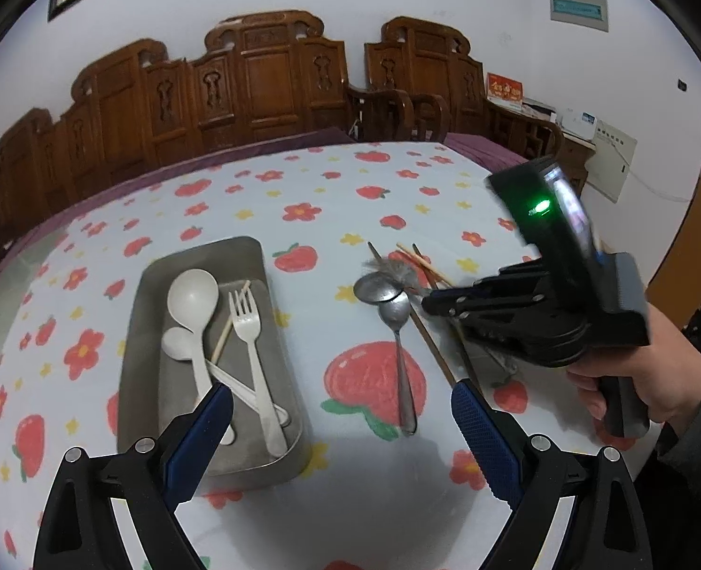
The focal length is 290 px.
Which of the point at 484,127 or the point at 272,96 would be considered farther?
the point at 484,127

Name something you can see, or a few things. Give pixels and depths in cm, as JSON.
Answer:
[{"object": "metal tray", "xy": [145, 360], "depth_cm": 18.7}, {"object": "white fork", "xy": [249, 327], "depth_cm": 24.1}]

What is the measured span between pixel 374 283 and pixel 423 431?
0.147 metres

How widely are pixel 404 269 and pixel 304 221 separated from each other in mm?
164

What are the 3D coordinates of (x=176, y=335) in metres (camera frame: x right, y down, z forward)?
(-0.154, 0.043, 0.220)

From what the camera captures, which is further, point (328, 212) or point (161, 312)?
point (328, 212)

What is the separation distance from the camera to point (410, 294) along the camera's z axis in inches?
11.05

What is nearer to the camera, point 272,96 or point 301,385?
point 301,385

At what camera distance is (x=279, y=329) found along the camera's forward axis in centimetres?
24.7

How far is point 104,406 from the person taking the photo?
17.4cm

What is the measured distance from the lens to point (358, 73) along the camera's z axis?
112.6cm

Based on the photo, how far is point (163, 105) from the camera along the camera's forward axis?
2.880 ft

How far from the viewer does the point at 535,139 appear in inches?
41.11

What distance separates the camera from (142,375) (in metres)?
0.174

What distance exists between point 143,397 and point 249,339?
0.104m

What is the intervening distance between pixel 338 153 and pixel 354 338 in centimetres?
50.5

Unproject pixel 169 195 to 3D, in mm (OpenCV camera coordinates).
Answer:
(-358, -185, 477)

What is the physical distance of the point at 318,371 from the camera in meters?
0.219
